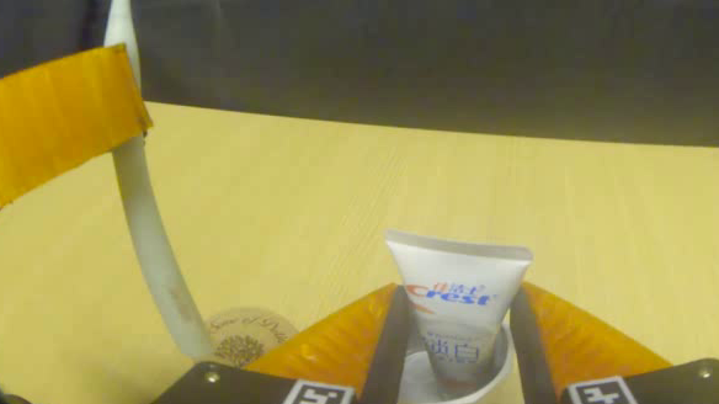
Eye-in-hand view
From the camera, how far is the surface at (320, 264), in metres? About 0.341m.
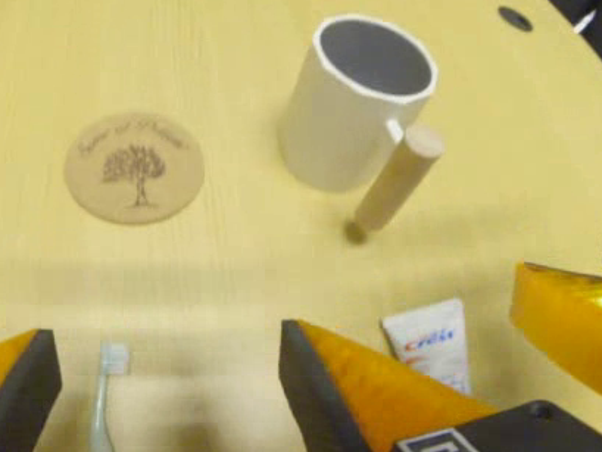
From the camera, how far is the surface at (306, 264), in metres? About 0.310m.
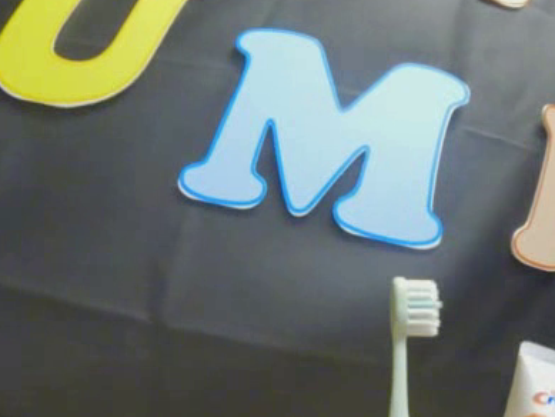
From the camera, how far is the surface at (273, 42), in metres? About 0.723m.
